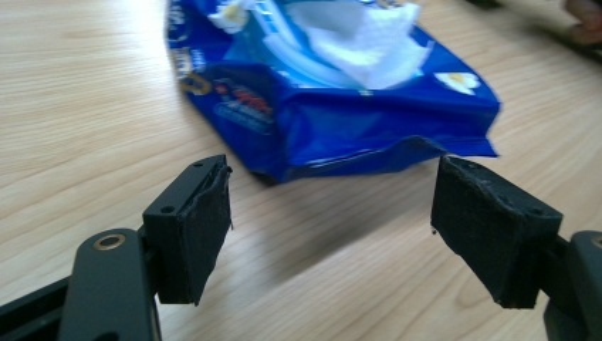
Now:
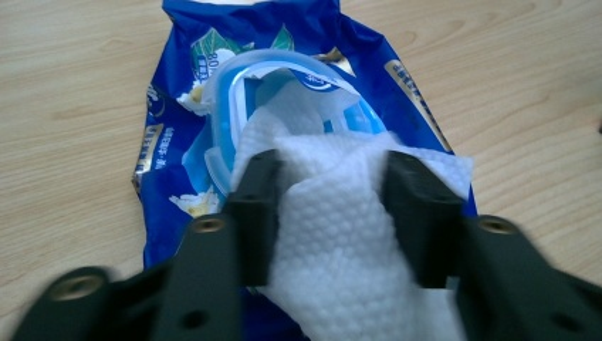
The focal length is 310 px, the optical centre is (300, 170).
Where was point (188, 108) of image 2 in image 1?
[218, 26]
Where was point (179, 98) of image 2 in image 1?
[211, 15]
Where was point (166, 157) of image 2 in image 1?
[205, 64]
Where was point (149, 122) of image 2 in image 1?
[173, 46]
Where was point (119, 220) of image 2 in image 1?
[162, 118]
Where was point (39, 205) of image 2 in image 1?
[71, 104]
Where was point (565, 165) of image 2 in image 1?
[509, 91]
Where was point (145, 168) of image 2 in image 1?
[185, 70]
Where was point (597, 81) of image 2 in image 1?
[515, 44]
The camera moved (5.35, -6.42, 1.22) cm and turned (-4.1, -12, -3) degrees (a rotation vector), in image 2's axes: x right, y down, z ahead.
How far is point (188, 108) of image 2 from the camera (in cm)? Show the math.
Match in image 1: (218, 26)
Lens distortion: small
With the camera's turn undone = (218, 26) rotated by (4.1, 12, 3) degrees = (291, 0)
Parallax in y = 0 − 108 = -108 px
Pixels from centre = 0 − 170 = -170 px
Depth = (focal length × move down − pixels from centre × move ahead) ÷ parallax = (310 × (-6.42) − (-170) × 1.22) ÷ (-108) = (-1990.2 − (-207.4)) ÷ (-108) = -1782.8 ÷ (-108) = 16.5 cm
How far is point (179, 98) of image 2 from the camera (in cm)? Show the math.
Match in image 1: (211, 15)
Lens distortion: small
With the camera's turn undone = (211, 15) rotated by (4.1, 12, 3) degrees = (285, -11)
Parallax in y = -11 − 98 = -109 px
Pixels from centre = -11 − 170 = -181 px
Depth = (focal length × move down − pixels from centre × move ahead) ÷ parallax = (310 × (-6.42) − (-181) × 1.22) ÷ (-109) = (-1990.2 − (-220.82)) ÷ (-109) = -1769.38 ÷ (-109) = 16.2 cm
